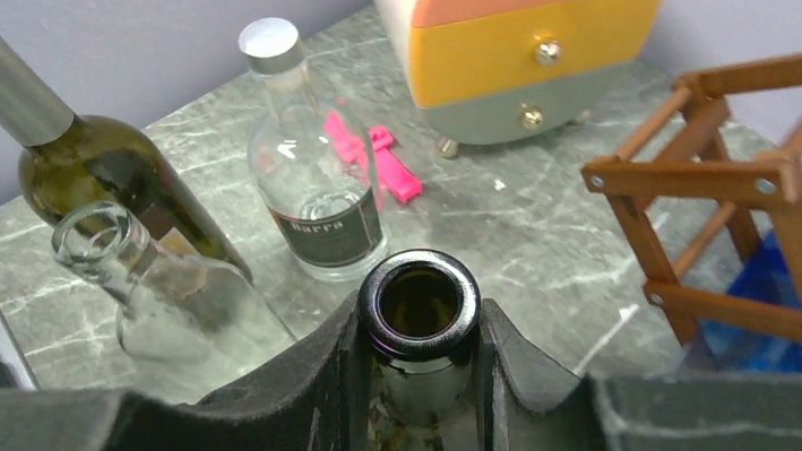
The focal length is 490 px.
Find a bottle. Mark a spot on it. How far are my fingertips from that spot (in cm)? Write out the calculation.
Where the fingertips would meet: at (428, 309), depth ≈ 14.9 cm
Bottle: at (91, 159), depth ≈ 26.3 cm
Forward = object depth - fingertip depth = 26.3 - 14.9 = 11.4 cm
Right of the fingertips ≈ -18.7 cm
Down from the fingertips ≈ -6.6 cm
Straight-line distance = sqrt(forward^2 + right^2 + down^2) = sqrt(11.4^2 + (-18.7)^2 + (-6.6)^2) = 22.9 cm
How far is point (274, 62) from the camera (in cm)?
27.0
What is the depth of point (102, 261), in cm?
18.1
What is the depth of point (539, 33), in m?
0.40
